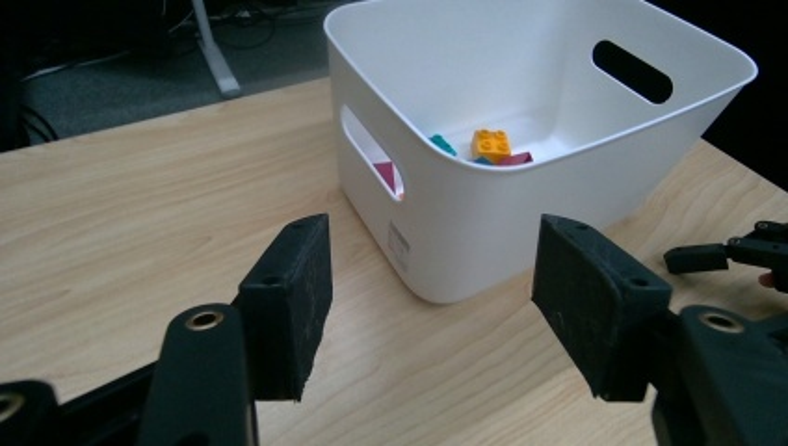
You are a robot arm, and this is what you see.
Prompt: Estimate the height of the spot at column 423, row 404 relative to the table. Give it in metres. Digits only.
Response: 0.000

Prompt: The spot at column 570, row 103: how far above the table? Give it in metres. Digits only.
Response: 0.046

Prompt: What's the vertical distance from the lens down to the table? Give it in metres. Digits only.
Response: 0.269

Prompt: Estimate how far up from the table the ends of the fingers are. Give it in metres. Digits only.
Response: 0.177

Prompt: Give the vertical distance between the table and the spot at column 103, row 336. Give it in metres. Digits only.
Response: 0.000

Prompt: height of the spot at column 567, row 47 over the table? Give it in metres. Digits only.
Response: 0.090

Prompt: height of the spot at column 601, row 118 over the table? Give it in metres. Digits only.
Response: 0.053

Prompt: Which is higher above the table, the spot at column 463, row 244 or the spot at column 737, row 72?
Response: spot at column 737, row 72

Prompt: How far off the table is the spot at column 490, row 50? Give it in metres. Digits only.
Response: 0.090

